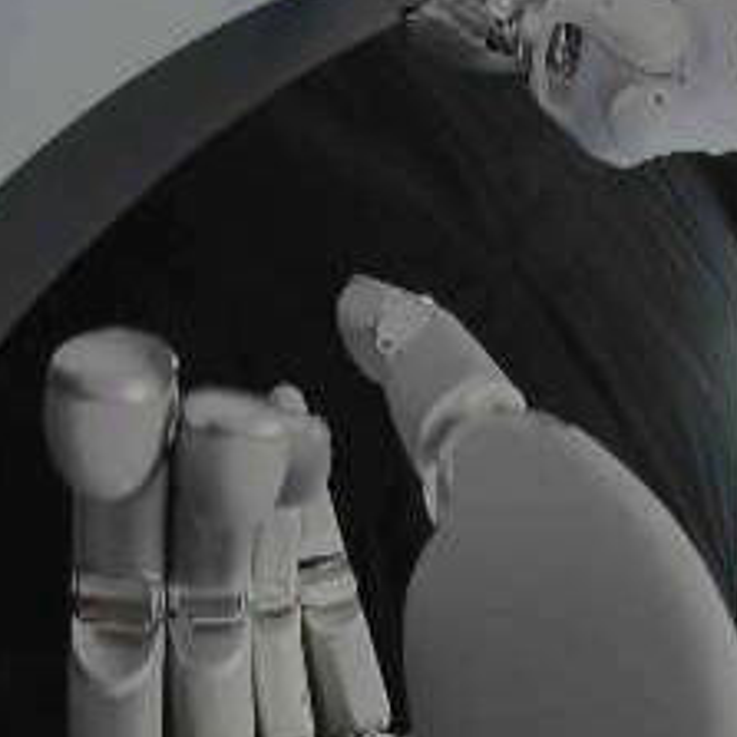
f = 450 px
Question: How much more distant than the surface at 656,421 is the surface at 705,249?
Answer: 64.5 cm

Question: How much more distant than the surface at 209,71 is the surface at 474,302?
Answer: 56.1 cm

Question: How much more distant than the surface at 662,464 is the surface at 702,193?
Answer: 96.2 cm

